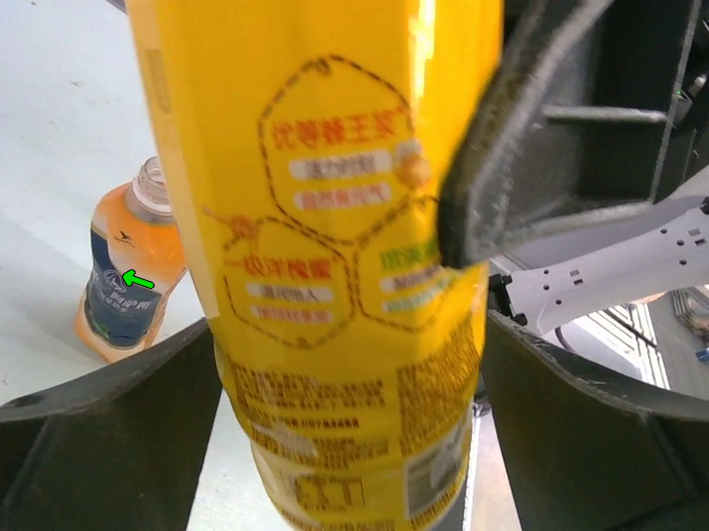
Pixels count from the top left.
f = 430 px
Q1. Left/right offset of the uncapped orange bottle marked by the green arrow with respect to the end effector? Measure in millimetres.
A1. Maybe 138 mm to the left.

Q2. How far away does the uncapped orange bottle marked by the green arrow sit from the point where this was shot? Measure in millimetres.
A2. Around 259 mm.

